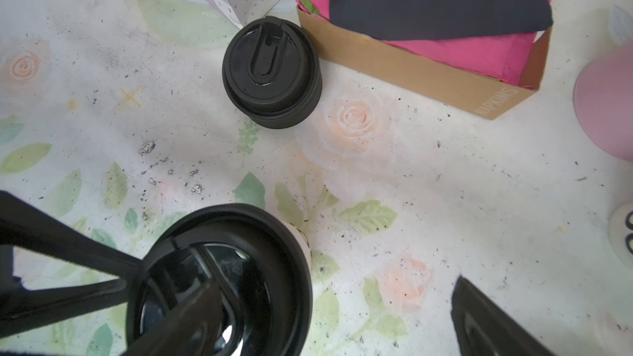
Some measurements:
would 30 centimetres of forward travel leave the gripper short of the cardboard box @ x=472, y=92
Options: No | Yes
No

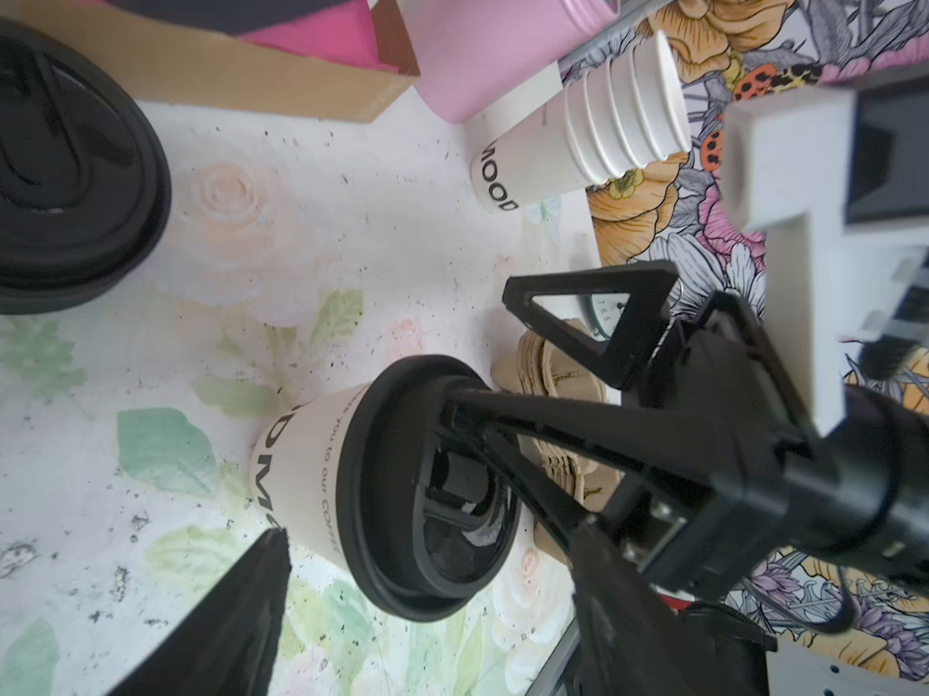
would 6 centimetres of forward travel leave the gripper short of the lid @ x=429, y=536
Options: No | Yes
No

